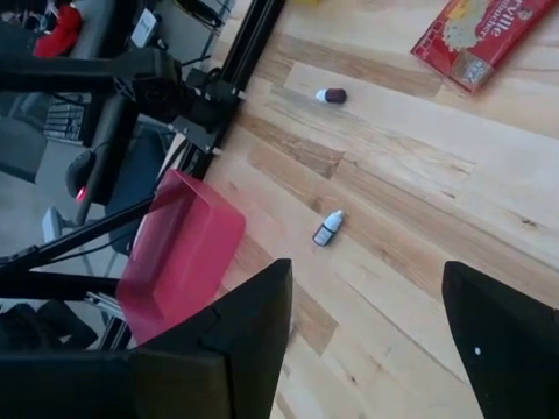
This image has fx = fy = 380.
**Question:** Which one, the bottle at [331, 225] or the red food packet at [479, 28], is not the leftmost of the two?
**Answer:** the red food packet

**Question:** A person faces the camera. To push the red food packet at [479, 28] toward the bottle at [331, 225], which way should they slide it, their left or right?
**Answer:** right

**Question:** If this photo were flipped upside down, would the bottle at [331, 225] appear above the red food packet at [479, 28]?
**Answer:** yes

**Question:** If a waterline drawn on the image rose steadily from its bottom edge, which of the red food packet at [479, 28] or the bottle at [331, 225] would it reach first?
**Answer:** the bottle

